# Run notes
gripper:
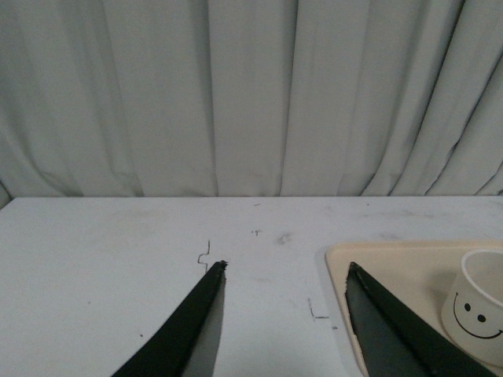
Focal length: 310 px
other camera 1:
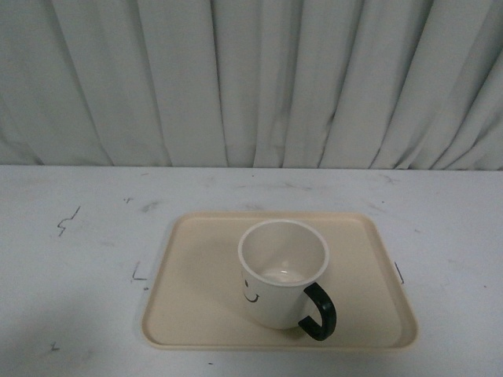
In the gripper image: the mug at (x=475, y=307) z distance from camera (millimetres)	311
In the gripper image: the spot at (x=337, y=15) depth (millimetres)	418
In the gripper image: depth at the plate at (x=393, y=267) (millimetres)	450
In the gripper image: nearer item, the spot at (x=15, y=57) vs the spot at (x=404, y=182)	spot at (x=15, y=57)
